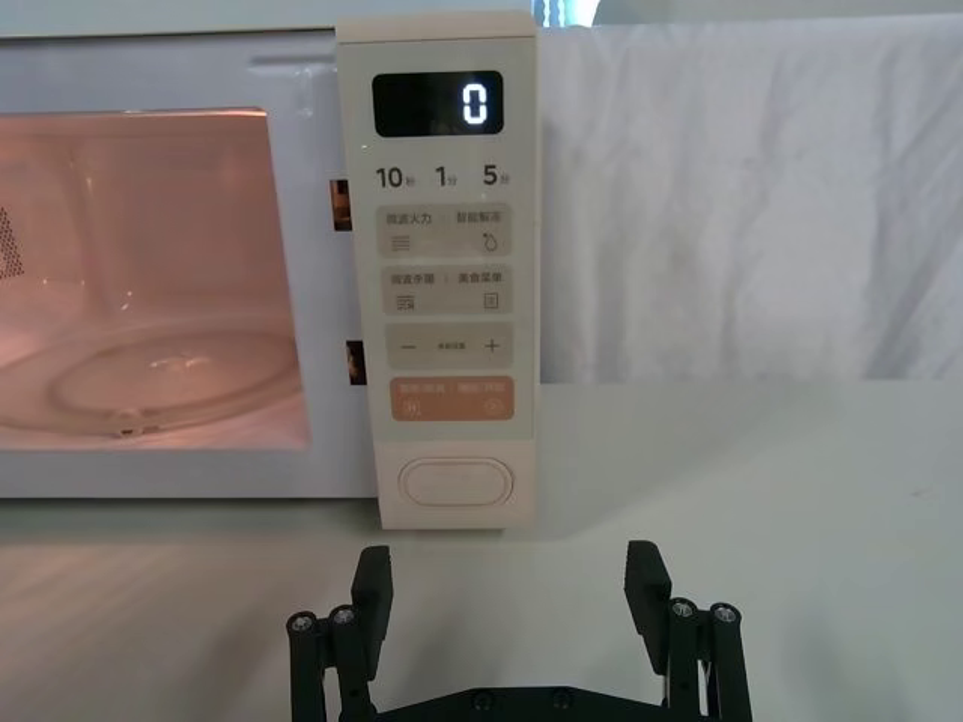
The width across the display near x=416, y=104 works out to 23 millimetres.
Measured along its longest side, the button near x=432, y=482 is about 57 millimetres.
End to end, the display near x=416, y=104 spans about 51 millimetres.
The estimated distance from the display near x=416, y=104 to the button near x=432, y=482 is 174 millimetres.
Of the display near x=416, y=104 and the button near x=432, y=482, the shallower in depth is the display.
